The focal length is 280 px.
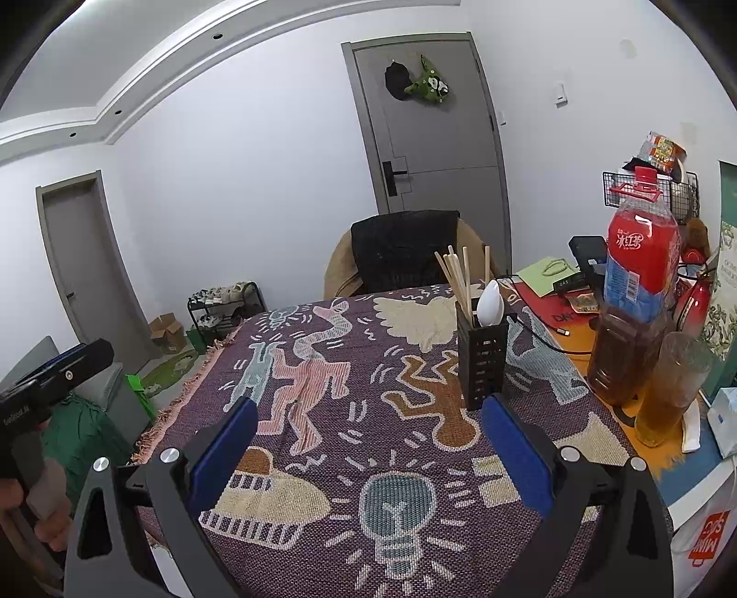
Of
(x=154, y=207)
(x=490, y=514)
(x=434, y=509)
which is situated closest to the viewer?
(x=490, y=514)

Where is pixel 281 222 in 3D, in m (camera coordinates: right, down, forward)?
(-0.609, -0.655, 1.847)

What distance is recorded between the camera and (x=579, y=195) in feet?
2.676

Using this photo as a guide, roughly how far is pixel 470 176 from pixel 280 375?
172.0 centimetres

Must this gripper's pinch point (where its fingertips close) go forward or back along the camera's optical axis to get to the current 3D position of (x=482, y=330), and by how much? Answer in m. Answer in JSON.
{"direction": "forward", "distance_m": 0.150}

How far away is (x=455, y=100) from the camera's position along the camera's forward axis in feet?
4.464

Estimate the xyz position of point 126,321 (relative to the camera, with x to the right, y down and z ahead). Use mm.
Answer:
(-2357, 53, 2014)

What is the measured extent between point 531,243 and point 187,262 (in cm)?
256.8

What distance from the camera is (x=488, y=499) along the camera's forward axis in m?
0.218

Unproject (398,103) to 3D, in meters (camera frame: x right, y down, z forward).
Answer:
(0.190, -1.343, 1.417)

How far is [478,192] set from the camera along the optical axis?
164.7 cm

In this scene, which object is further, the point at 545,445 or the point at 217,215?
the point at 217,215

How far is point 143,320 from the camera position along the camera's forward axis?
7.002 ft

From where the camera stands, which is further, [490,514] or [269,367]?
[269,367]

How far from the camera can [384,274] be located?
778mm

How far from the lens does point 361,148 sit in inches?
62.34

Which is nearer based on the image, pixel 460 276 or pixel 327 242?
pixel 460 276

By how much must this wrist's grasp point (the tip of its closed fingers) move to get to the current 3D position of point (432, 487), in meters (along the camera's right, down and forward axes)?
(0.065, 0.142, 0.120)

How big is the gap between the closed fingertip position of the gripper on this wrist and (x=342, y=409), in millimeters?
277

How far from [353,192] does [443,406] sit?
5.470ft

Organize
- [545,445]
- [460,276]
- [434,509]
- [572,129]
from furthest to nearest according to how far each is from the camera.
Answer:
[572,129], [460,276], [434,509], [545,445]

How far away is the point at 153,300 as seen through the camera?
7.359ft

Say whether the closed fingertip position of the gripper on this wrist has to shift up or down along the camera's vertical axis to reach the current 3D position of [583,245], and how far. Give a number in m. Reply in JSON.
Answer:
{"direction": "up", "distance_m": 0.177}

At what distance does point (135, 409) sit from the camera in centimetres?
118.0

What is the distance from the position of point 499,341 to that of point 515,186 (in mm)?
1630

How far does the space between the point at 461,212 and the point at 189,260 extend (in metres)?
2.170

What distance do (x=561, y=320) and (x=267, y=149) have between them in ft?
6.360
